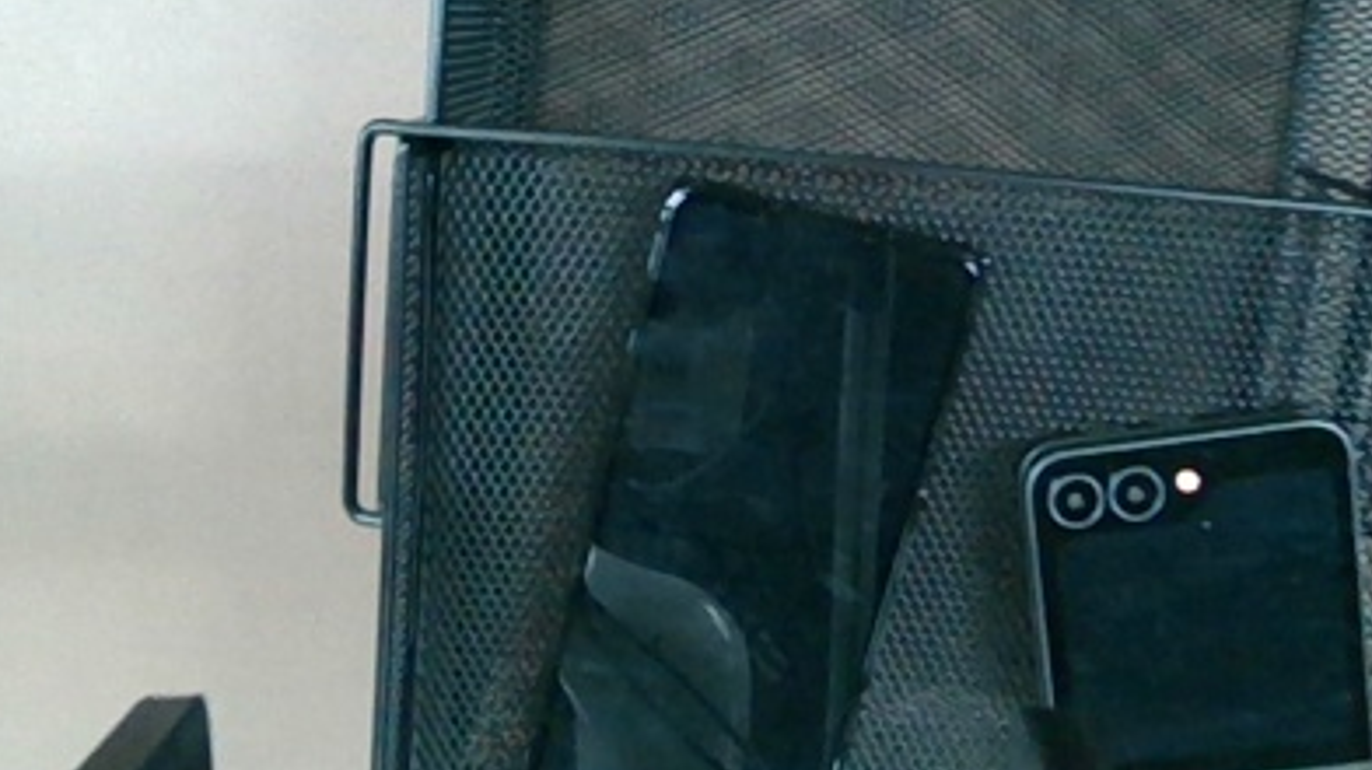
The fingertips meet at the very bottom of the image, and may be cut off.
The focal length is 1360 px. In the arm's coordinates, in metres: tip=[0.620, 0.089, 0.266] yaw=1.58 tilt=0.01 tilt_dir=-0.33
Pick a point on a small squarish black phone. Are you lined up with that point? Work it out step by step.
Small squarish black phone: pixel (1191, 603)
Where the gripper would land: (661, 423)
Offset right in the image: about 0.117 m
Offset up in the image: about -0.038 m
Image right, in the arm's axes = (cos(yaw), sin(yaw)) = (cos(1.58), sin(1.58)) = (-0.009, 1.000)
Image up, in the arm's axes = (-sin(yaw), cos(yaw)) = (-1.000, -0.009)
Move = offset right * image right + offset up * image up = 0.117 * (-0.009, 1.000) + (-0.038) * (-1.000, -0.009) = (0.037, 0.117) m
Goal = tip + move = (0.620, 0.089) + (0.037, 0.117) = (0.657, 0.206) m
Distance to move = sqrt(0.037^2 + 0.117^2) = 0.123 m
Lined up (within 0.02 m)? 0.123 >= 0.02, so no
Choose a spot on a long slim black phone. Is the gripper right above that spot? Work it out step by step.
Long slim black phone: pixel (757, 523)
Where the gripper would land: (661, 423)
Offset right in the image: about 0.022 m
Offset up in the image: about -0.024 m
Image right, in the arm's axes = (cos(yaw), sin(yaw)) = (cos(1.58), sin(1.58)) = (-0.009, 1.000)
Image up, in the arm's axes = (-sin(yaw), cos(yaw)) = (-1.000, -0.009)
Move = offset right * image right + offset up * image up = 0.022 * (-0.009, 1.000) + (-0.024) * (-1.000, -0.009) = (0.024, 0.022) m
Goal = tip + move = (0.620, 0.089) + (0.024, 0.022) = (0.644, 0.111) m
Distance to move = sqrt(0.024^2 + 0.022^2) = 0.033 m
Lined up (within 0.02 m)? 0.033 >= 0.02, so no
